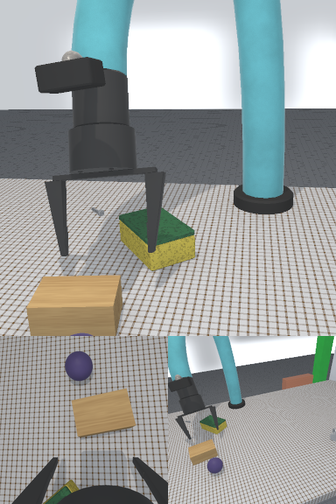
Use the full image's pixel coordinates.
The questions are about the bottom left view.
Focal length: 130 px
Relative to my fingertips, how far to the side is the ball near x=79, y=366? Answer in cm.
Left by 2.1 cm
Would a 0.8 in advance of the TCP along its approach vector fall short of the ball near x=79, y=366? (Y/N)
Y
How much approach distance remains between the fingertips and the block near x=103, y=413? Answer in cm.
2.7 cm
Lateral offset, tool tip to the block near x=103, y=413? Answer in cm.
Right by 1.2 cm
